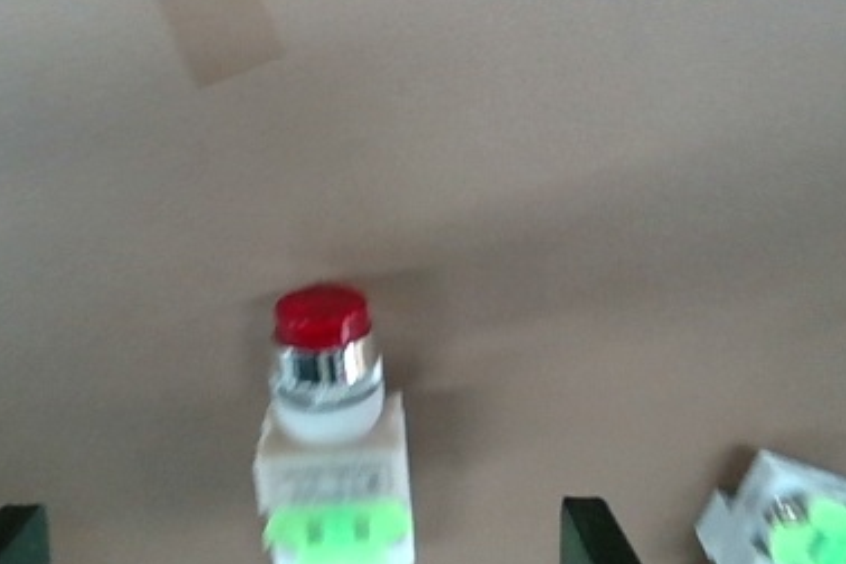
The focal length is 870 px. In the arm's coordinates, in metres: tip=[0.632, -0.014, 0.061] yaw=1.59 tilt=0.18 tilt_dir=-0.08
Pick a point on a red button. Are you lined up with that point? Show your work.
Red button: pixel (321, 316)
Going straight down, the gripper lands at: (324, 406)
Gap right in the image ≈ -0.001 m
Gap up in the image ≈ 0.020 m
Image right, in the arm's axes = (cos(yaw), sin(yaw)) = (cos(1.59), sin(1.59)) = (-0.019, 1.000)
Image up, in the arm's axes = (-sin(yaw), cos(yaw)) = (-1.000, -0.019)
Move = gap right × image right + gap up × image up = -0.001 × (-0.019, 1.000) + 0.020 × (-1.000, -0.019) = (-0.020, -0.001) m
Goal = tip + move = (0.632, -0.014) + (-0.020, -0.001) = (0.612, -0.015) m
Distance to move = √((-0.020)² + (-0.001)²) = 0.02002 m
Lined up (within 0.02 m)? 0.02002 ≥ 0.02, so no
